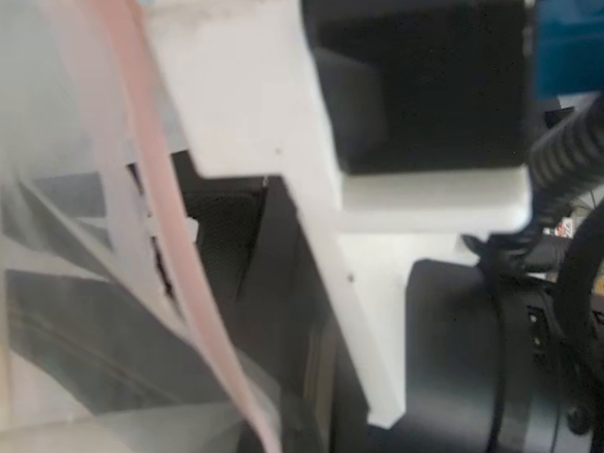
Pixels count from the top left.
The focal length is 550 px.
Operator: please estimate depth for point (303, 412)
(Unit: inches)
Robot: ~3.8 inches
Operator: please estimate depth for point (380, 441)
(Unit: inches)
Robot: ~5.1 inches
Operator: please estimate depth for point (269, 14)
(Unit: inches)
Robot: ~2.0 inches
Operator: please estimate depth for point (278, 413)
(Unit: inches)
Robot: ~3.7 inches
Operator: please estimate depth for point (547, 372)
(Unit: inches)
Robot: ~5.3 inches
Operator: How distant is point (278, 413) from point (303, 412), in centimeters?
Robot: ~0.5 centimeters
